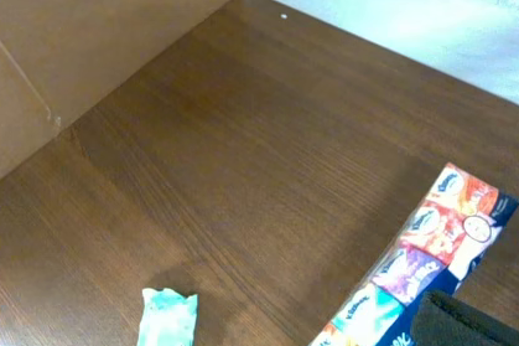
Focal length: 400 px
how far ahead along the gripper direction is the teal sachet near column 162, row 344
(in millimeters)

201 mm.

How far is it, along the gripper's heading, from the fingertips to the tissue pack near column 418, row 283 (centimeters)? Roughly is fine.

21 cm.

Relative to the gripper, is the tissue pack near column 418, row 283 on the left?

No.

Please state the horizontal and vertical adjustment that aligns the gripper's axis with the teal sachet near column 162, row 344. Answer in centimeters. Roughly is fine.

5 cm to the left, then 24 cm down.

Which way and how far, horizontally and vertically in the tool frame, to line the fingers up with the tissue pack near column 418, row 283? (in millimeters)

176 mm to the right, then 174 mm down.

